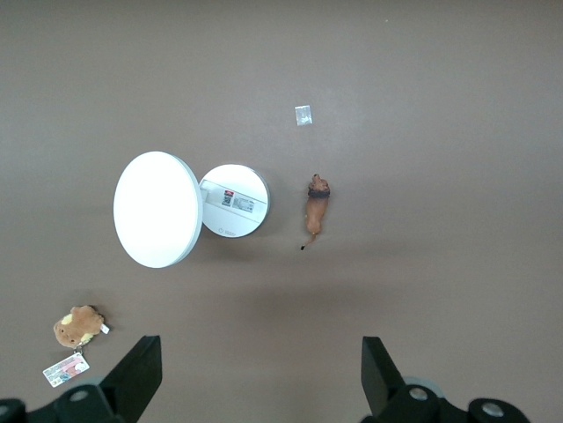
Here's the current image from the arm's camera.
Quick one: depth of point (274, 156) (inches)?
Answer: Point (274, 156) is at a depth of 22.2 in.
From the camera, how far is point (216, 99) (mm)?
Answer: The estimated depth of point (216, 99) from the camera is 559 mm.
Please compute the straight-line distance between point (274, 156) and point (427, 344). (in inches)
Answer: The 3D distance between point (274, 156) and point (427, 344) comes to 16.4 in.
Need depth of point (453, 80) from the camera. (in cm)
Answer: From where the picture was taken, point (453, 80) is about 53.2 cm away.
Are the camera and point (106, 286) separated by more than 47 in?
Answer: No
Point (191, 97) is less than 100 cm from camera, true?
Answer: Yes
